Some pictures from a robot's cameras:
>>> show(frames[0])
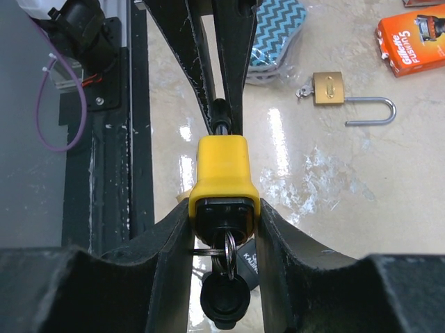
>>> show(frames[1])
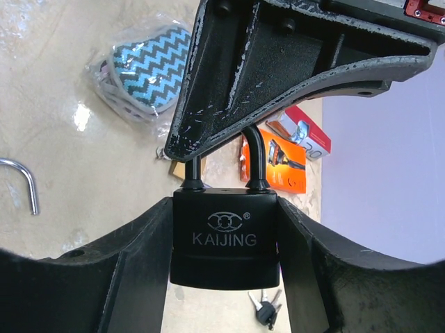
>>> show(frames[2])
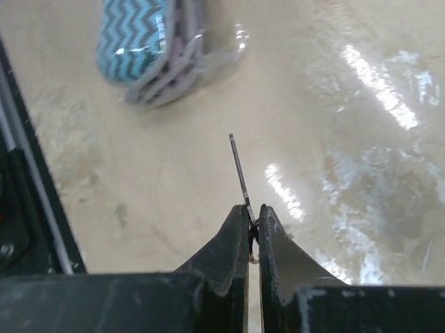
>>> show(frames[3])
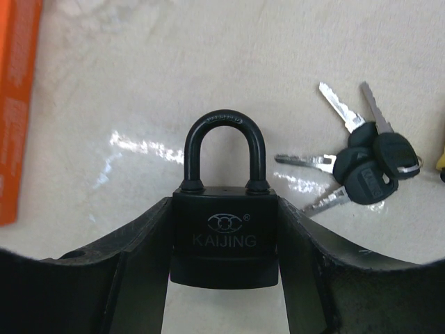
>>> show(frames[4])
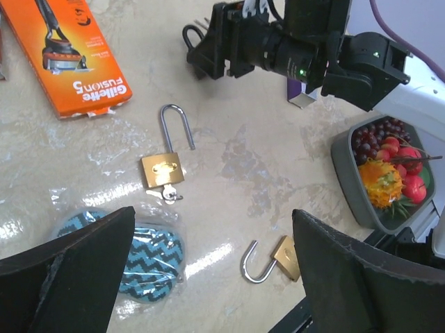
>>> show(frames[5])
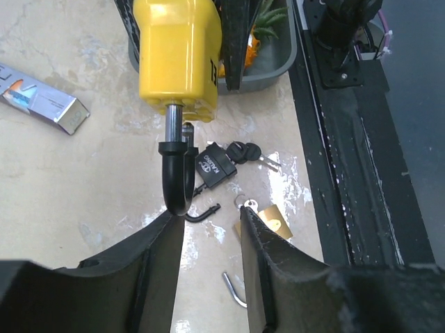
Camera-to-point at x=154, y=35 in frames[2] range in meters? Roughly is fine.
0.29
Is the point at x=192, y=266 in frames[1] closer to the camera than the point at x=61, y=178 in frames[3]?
Yes
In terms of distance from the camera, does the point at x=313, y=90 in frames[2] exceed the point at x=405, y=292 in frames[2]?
Yes
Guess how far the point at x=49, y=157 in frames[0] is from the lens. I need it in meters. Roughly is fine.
0.47
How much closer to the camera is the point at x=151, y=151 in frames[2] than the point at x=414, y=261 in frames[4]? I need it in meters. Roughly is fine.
0.25
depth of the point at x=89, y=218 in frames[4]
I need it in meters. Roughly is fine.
0.29
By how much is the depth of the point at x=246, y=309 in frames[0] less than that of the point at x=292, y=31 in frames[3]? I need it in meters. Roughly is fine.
0.05
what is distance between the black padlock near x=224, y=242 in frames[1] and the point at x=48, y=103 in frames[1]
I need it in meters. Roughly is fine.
0.28
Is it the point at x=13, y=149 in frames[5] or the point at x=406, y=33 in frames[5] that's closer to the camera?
point at x=13, y=149 in frames[5]
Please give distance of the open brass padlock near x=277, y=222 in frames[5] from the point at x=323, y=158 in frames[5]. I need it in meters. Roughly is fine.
0.13
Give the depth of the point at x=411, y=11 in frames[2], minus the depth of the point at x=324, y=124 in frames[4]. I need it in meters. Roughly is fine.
-0.41
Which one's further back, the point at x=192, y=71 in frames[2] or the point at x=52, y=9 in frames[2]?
point at x=52, y=9 in frames[2]
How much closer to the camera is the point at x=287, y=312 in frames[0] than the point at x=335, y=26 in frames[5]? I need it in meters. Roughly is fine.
0.36
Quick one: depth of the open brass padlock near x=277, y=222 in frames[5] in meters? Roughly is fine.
0.37
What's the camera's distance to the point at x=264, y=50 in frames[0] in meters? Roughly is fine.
0.42
